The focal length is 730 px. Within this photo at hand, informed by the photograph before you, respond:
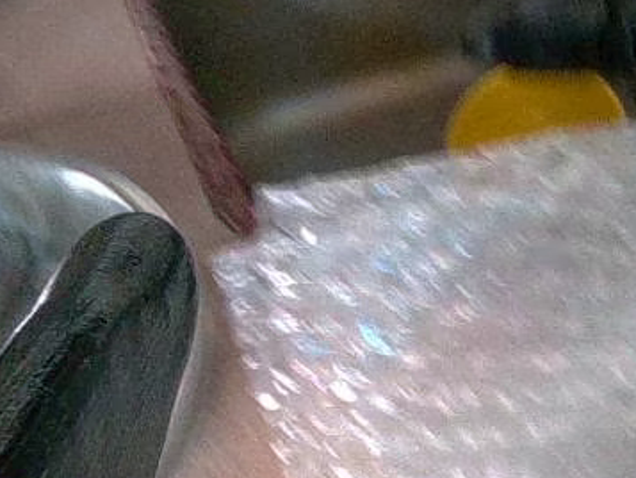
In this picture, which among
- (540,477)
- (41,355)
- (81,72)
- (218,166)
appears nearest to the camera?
(41,355)

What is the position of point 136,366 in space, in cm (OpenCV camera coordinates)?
(-2.0, 1.4, 8.1)

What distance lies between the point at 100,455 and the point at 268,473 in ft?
0.303

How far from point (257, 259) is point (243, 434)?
0.137 feet

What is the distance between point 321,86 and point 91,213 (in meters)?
0.320

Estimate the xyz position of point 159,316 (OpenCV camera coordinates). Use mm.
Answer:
(-19, 9, 88)

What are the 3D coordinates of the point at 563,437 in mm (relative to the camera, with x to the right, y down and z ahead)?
(46, 37, 132)

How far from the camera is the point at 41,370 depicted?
70mm

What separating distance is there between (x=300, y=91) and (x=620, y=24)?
0.270 m

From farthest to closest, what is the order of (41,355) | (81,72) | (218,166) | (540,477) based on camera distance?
1. (81,72)
2. (218,166)
3. (540,477)
4. (41,355)

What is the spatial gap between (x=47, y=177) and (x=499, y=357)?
0.455 feet

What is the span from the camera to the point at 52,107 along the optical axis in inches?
11.06

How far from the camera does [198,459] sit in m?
0.164

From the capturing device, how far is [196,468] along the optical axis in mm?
163

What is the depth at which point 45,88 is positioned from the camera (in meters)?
0.291

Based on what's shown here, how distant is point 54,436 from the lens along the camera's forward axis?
65 millimetres

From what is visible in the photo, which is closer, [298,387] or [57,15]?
[298,387]

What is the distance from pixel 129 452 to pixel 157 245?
26 mm

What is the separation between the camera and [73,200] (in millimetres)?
210

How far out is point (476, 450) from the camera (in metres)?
0.133

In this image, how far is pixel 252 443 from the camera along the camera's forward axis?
16.4 cm

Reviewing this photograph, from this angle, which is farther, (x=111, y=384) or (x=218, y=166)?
(x=218, y=166)

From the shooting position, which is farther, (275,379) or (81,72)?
(81,72)
